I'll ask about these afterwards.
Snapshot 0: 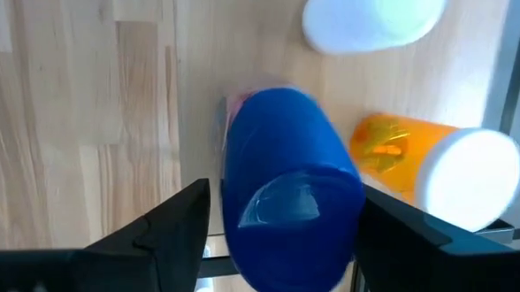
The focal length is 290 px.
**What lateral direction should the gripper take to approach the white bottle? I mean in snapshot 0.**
Right

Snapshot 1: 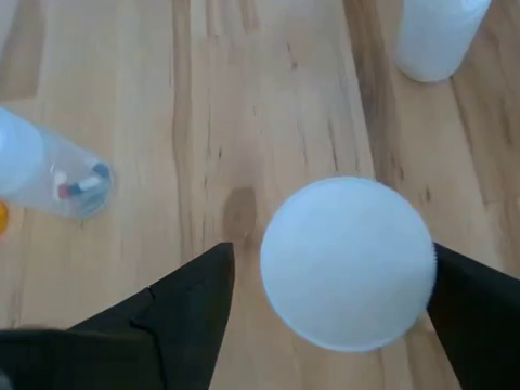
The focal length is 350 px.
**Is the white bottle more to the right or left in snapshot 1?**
Right

